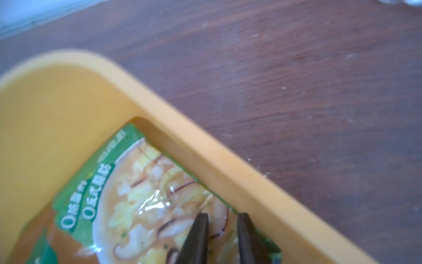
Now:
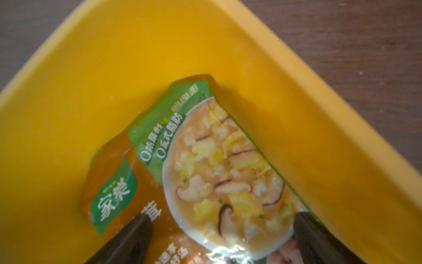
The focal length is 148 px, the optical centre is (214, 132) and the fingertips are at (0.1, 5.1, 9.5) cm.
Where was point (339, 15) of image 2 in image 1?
[254, 44]
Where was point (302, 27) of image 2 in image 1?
[226, 60]
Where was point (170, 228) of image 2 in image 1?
out of view
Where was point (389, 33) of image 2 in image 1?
[296, 50]
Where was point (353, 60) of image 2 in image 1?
[274, 79]
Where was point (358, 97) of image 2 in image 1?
[287, 109]
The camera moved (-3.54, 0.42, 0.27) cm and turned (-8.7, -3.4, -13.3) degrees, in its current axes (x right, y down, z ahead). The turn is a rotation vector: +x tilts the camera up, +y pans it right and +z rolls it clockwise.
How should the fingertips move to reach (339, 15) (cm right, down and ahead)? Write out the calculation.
In image 1: (254, 44)
Lens distortion: small
Corrected for the turn = (254, 44) rotated by (8.7, 3.4, 13.3) degrees = (293, 23)
Disparity in x = 293 - 339 = -46 px
Pixels from centre = 293 - 214 = 79 px
Depth = (focal length * move right - pixels from centre * move ahead) / disparity = (148 * (-3.54) - 79 * 0.27) / (-46) = (-523.92 - 21.33) / (-46) = -545.25 / (-46) = 11.9 cm
Right of the camera ≈ 10.1 cm
Down from the camera ≈ -8.8 cm
Offset = (right, down, depth) - fingertips = (10.1, -8.8, 11.9) - (0.1, 5.1, 9.5) = (10.0, -13.9, 2.4) cm
Between the fingers? no
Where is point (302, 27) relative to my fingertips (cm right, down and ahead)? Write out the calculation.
In image 1: (226, 60)
Lens distortion: small
Corrected for the turn = (226, 60) rotated by (8.7, 3.4, 13.3) degrees = (257, 35)
Disparity in x = 257 - 302 = -45 px
Pixels from centre = 257 - 214 = 43 px
Depth = (focal length * move right - pixels from centre * move ahead) / disparity = (148 * (-3.54) - 43 * 0.27) / (-45) = (-523.92 - 11.61) / (-45) = -535.53 / (-45) = 11.9 cm
Right of the camera ≈ 7.1 cm
Down from the camera ≈ -7.9 cm
Offset = (right, down, depth) - fingertips = (7.1, -7.9, 11.9) - (0.1, 5.1, 9.5) = (7.0, -13.0, 2.4) cm
Between the fingers? no
